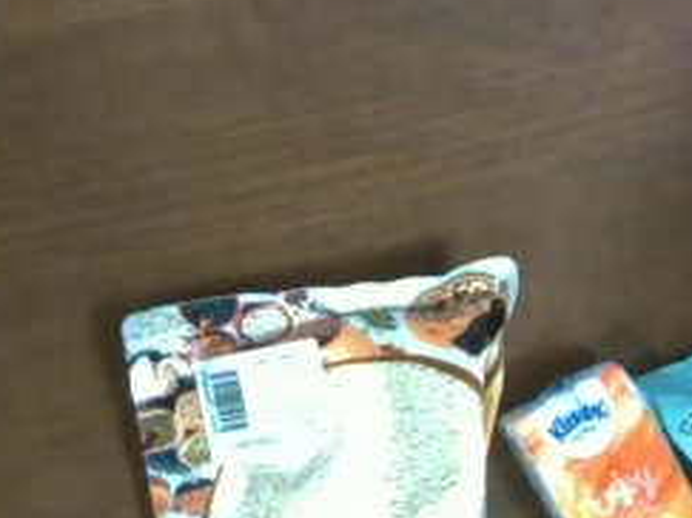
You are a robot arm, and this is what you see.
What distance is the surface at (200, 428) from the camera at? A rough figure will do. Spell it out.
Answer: Thirty-six centimetres
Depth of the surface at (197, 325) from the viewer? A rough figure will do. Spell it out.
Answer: Thirty-six centimetres
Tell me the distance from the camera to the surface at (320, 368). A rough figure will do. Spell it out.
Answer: Thirty-six centimetres
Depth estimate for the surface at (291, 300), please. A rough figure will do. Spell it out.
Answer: Thirty-six centimetres
